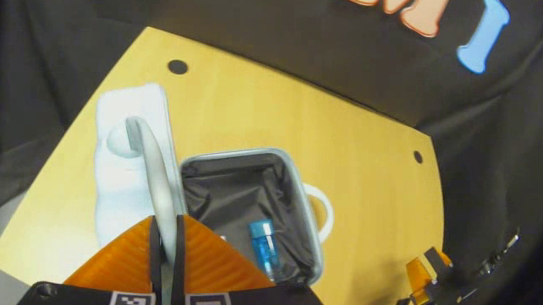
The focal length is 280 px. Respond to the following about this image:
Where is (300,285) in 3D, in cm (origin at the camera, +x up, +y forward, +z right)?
(-5.4, 8.7, 1.5)

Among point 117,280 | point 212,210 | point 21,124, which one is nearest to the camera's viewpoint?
point 117,280

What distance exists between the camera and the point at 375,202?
67.1cm

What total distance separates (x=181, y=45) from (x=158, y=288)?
73.0cm

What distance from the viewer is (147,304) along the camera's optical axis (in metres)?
0.07

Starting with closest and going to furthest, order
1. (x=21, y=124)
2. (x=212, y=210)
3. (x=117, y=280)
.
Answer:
(x=117, y=280), (x=212, y=210), (x=21, y=124)

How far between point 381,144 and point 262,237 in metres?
0.53

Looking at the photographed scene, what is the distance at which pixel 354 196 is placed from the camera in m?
0.65

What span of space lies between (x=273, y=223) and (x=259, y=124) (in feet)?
0.85

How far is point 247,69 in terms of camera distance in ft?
2.35

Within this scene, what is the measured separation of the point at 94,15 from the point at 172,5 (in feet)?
0.85

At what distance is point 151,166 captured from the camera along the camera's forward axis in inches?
5.34

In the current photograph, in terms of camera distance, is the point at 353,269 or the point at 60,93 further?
the point at 60,93

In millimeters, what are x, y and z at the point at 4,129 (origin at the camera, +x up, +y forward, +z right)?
(47, 564, -857)

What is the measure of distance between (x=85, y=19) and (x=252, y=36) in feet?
1.64

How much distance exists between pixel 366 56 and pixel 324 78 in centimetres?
15.5

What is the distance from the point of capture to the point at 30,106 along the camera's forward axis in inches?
25.20

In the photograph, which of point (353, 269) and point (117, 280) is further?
point (353, 269)

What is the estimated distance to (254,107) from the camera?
2.129 ft

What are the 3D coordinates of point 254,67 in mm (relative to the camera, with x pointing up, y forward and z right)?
(272, 735, -41)

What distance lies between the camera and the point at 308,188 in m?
0.53

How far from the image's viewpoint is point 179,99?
1.844 feet
